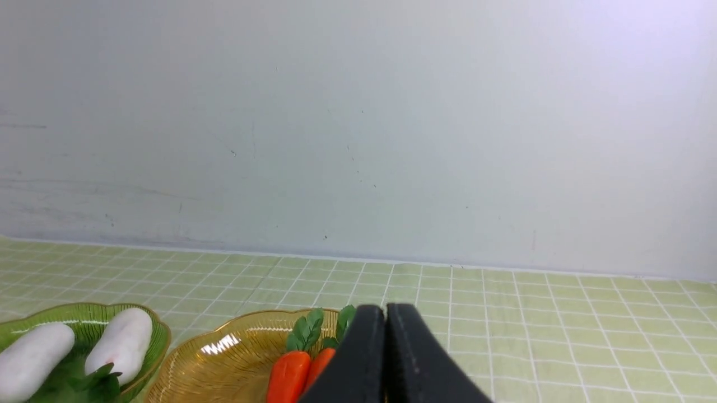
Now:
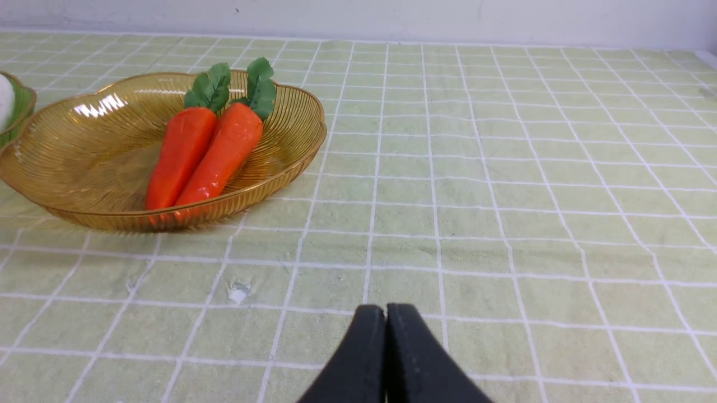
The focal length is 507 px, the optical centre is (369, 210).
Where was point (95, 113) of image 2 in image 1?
[215, 350]
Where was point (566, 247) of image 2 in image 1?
out of view
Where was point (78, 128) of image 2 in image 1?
[200, 362]
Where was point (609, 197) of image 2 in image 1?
out of view
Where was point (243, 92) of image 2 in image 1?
[332, 331]
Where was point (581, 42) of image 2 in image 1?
[630, 271]
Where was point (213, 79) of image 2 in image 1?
[310, 323]
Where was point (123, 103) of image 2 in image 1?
[237, 340]
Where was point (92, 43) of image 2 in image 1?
[207, 263]
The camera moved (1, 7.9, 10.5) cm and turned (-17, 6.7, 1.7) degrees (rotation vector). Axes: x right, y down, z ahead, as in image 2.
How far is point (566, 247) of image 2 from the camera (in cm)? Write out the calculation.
Match in image 1: out of view, so can't triangulate
Depth ≈ 35.7 cm
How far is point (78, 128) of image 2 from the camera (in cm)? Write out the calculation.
Match in image 1: (200, 362)
Lens distortion: small
Without the rotation = (200, 362) rotated by (17, -6.7, -1.7) degrees = (143, 216)
Disparity in y = 216 − 128 = 88 px
Pixels from centre = 216 − 210 = 6 px
Depth = (focal length × move down − pixels from centre × move ahead) / disparity = (507 × 7.9 − 6 × 10.5) / 88 = (4005.3 − 63) / 88 = 3942.3 / 88 = 44.8 cm
